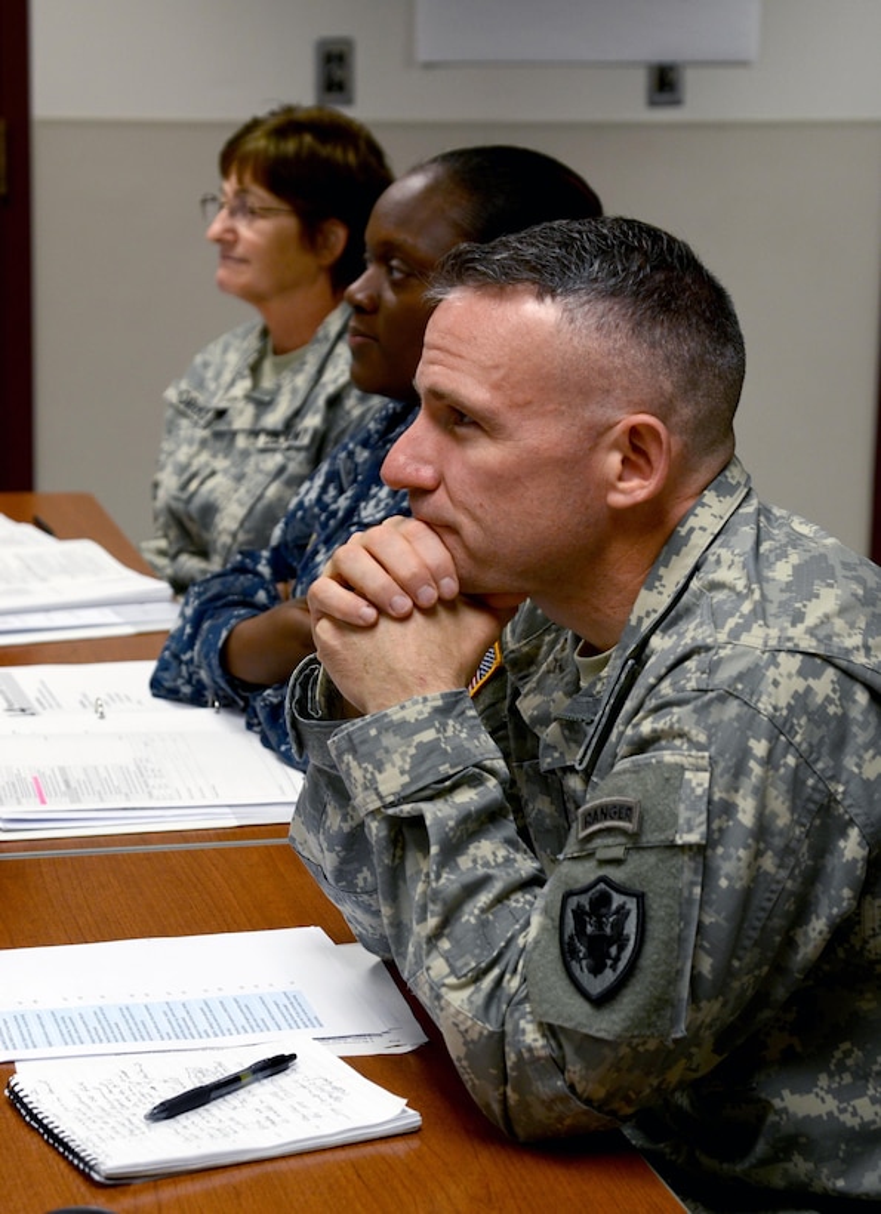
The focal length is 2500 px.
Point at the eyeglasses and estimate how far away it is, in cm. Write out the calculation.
Pixel: (237, 209)
Endpoints: (200, 206), (295, 213)
Span in pixels = sqrt((295 - 200)^2 + (213 - 206)^2) = 95 px
True span: about 13.3 cm
Distance from the camera = focal length * true span / span in pixels = 2500 * 13.3 / 95 = 350.0 cm
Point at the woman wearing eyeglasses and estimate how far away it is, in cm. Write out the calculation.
Pixel: (271, 354)
Endpoints: (182, 589), (329, 110)
Span in pixels = sqrt((329 - 182)^2 + (589 - 110)^2) = 501 px
True span: about 67.8 cm
Distance from the camera = focal length * true span / span in pixels = 2500 * 67.8 / 501 = 338.3 cm
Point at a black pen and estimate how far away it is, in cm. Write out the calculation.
Pixel: (219, 1088)
Endpoints: (145, 1117), (295, 1056)
Span in pixels = sqrt((295 - 145)^2 + (1117 - 1056)^2) = 162 px
True span: about 10.1 cm
Distance from the camera = focal length * true span / span in pixels = 2500 * 10.1 / 162 = 155.9 cm
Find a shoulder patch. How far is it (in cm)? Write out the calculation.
Pixel: (600, 936)
Endpoints: (593, 1003), (607, 877)
Span in pixels = sqrt((607 - 593)^2 + (1003 - 877)^2) = 127 px
True span: about 7.7 cm
Distance from the camera = focal length * true span / span in pixels = 2500 * 7.7 / 127 = 151.6 cm
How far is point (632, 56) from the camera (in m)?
4.911
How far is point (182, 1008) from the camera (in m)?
1.712
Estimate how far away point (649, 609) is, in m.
1.677
